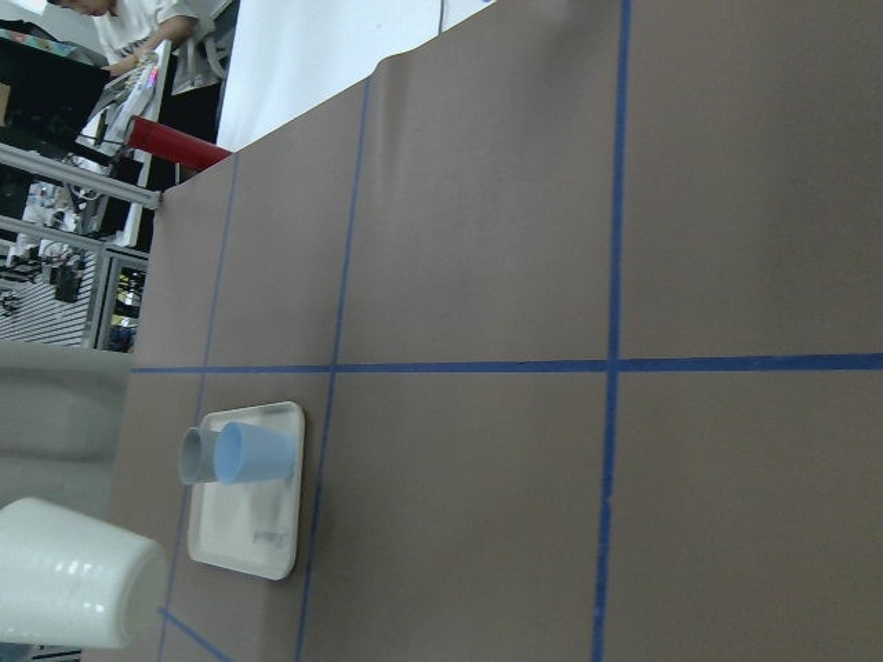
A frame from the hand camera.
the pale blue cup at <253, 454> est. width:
65mm
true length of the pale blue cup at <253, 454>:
101mm
